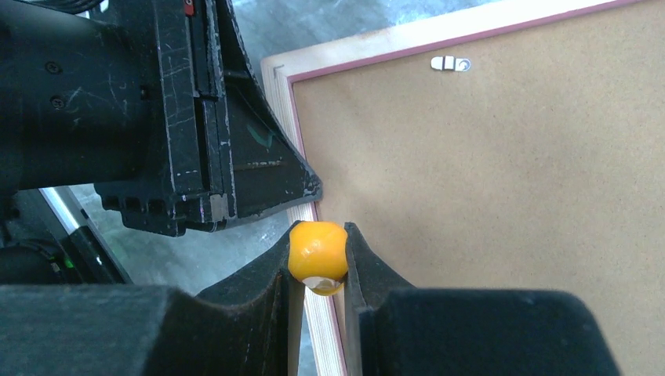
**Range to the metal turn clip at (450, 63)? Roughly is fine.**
The camera is 20 centimetres from the metal turn clip at (450, 63).

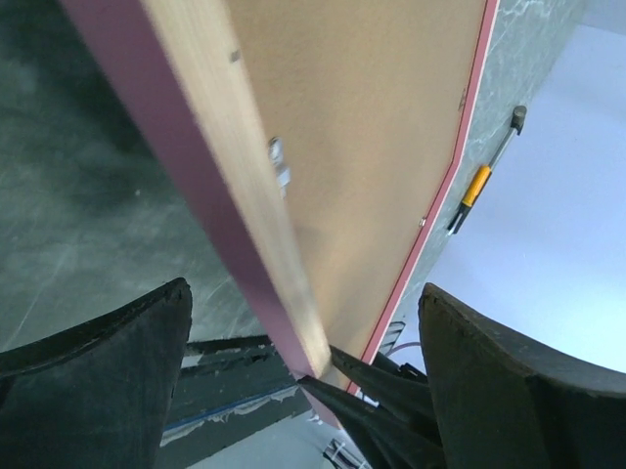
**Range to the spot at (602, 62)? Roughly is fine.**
The camera is 81 centimetres from the spot at (602, 62).

